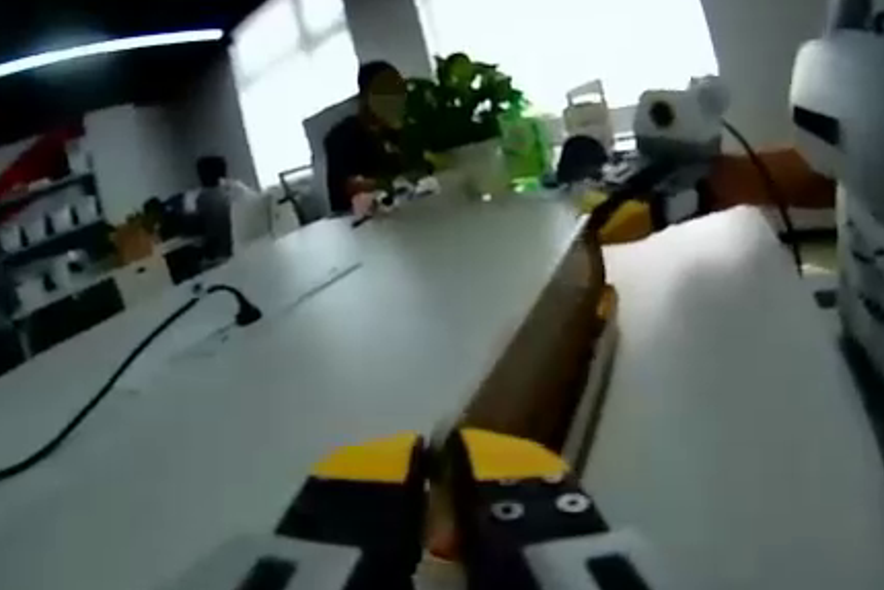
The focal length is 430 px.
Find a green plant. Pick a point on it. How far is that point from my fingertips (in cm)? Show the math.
Where the fingertips would meet: at (435, 410), depth: about 12.4 cm
Green plant: at (455, 109), depth: about 101.3 cm
Ahead = object depth - fingertip depth = 101.3 - 12.4 = 88.9 cm
Right of the fingertips: about 3.1 cm
Down from the fingertips: about -37.8 cm
Straight-line distance = sqrt(ahead^2 + right^2 + down^2) = sqrt(88.9^2 + 3.1^2 + (-37.8)^2) = 96.7 cm
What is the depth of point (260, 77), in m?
3.71
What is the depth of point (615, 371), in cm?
24.1
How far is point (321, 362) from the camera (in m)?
0.36
